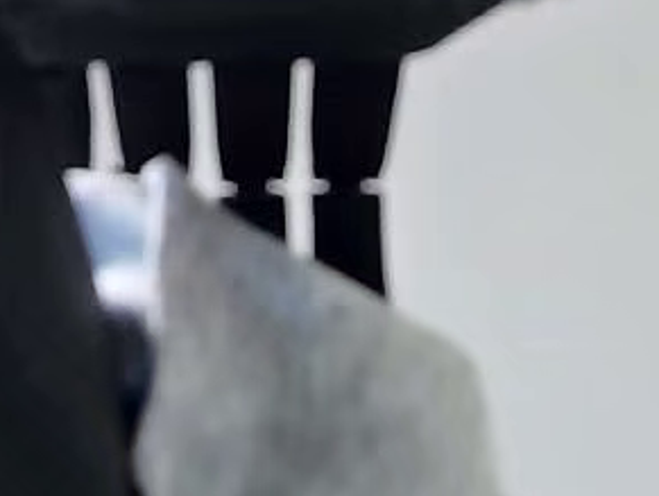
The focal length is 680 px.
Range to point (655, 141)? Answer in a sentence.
That's 0.546 m.
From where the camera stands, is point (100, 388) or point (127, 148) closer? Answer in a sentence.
It looks like point (100, 388) is nearer.
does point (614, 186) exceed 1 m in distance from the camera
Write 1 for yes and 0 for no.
0
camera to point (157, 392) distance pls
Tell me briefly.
0.088 m.
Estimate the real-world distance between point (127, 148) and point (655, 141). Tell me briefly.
Estimated: 0.513 m.
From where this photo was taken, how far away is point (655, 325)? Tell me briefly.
Looks like 0.514 m.
